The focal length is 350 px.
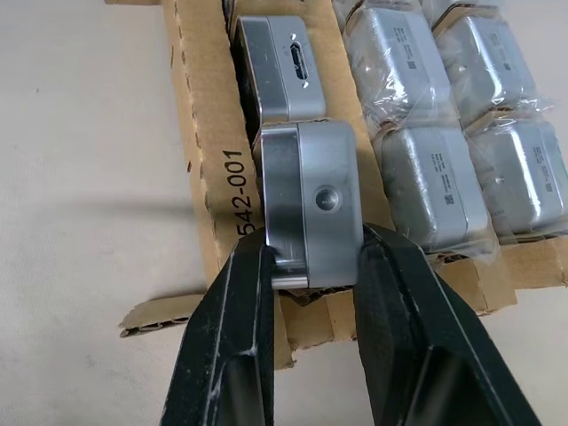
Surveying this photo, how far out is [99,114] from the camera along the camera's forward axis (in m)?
0.136

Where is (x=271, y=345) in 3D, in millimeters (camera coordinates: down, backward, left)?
(27, -71, 1)

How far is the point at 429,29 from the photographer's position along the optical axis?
12.5 centimetres

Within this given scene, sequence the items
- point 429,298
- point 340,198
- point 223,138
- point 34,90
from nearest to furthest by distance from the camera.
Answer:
point 429,298 < point 340,198 < point 223,138 < point 34,90

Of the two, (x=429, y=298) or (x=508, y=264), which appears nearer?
(x=429, y=298)

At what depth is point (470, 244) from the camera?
0.108 m

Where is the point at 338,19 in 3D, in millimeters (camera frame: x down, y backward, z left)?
(-71, -130, -22)

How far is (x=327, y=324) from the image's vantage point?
0.333 ft

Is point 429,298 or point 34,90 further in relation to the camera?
point 34,90

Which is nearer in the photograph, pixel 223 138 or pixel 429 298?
pixel 429 298

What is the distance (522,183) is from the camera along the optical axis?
0.390 ft

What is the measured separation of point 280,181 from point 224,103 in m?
0.040

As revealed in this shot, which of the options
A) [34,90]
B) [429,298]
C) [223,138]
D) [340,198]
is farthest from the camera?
[34,90]

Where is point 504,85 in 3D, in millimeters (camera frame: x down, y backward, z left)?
(-46, -127, -83)

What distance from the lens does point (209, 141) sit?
106 mm

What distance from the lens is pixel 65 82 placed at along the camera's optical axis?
0.136 m

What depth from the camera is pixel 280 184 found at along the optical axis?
85mm

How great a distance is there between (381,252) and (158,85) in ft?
0.378

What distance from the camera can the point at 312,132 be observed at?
8.6cm

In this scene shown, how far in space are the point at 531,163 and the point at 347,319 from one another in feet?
0.277

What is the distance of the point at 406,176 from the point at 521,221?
46mm

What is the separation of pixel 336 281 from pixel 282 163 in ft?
0.102

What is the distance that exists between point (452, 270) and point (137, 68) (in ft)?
0.460
